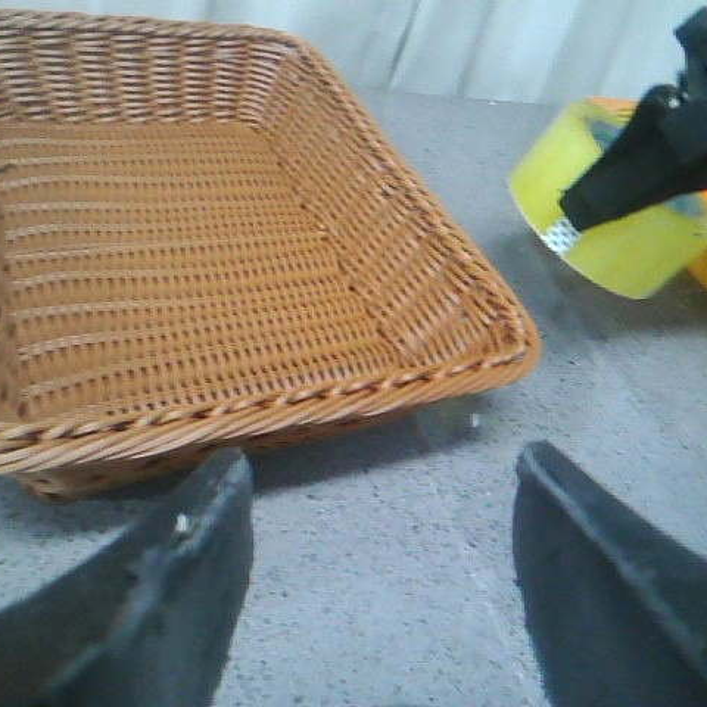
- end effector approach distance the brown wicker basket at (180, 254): 28 cm
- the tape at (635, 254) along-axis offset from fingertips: 27 cm
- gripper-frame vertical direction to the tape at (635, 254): down
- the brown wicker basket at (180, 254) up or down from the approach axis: down
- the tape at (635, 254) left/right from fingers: right 14 cm
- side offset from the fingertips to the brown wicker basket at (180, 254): left 10 cm
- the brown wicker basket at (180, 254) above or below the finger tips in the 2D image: above
